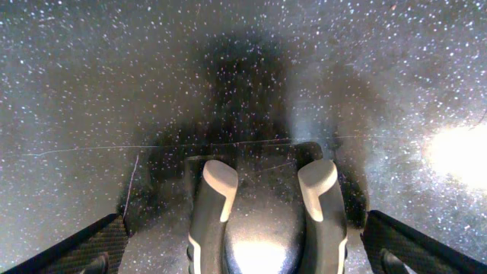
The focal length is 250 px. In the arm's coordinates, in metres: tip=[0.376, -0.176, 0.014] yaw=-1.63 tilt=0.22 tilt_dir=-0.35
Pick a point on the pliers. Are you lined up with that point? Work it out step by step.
Pliers: pixel (218, 199)
Going straight down, the gripper lands at: (239, 228)
Error right in the picture: about -0.007 m
Error up in the picture: about 0.022 m
Picture right, in the arm's axes = (cos(yaw), sin(yaw)) = (cos(-1.63), sin(-1.63)) = (-0.059, -0.998)
Picture up, in the arm's axes = (-sin(yaw), cos(yaw)) = (0.998, -0.059)
Move = error right * picture right + error up * picture up = -0.007 * (-0.059, -0.998) + 0.022 * (0.998, -0.059) = (0.022, 0.006) m
Target = tip + move = (0.376, -0.176) + (0.022, 0.006) = (0.398, -0.170) m
Length of the move = sqrt(0.022^2 + 0.006^2) = 0.023 m
Lined up (within 0.02 m)? 0.023 >= 0.02, so no
